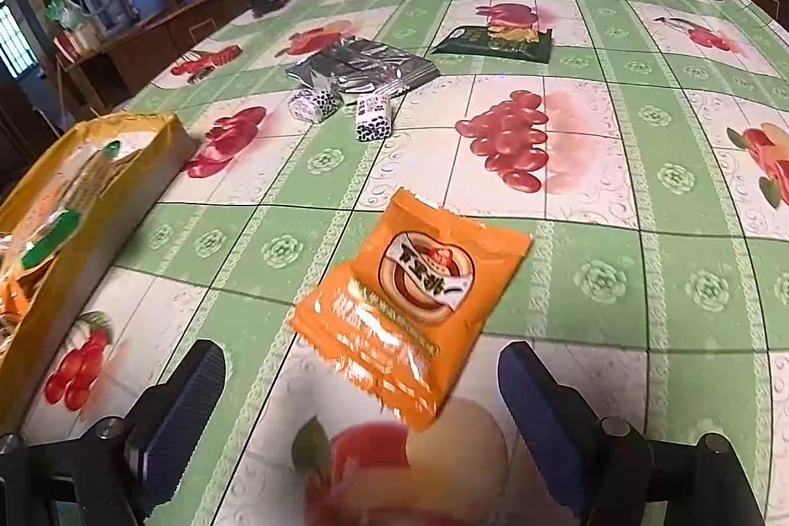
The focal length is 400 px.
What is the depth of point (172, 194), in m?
0.269
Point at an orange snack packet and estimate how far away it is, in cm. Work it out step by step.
Location: (397, 315)
Opposite edges: (344, 263), (477, 335)
Apparent size = √((477 − 344)² + (335 − 263)²) = 151 px
True size ≈ 5.6 cm
Distance from the camera = focal length × true size / apparent size = 400 × 5.6 / 151 = 14.8 cm
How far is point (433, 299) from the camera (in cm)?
15.1
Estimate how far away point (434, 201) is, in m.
0.193
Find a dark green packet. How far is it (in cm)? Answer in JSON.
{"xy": [470, 38], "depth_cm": 28.5}
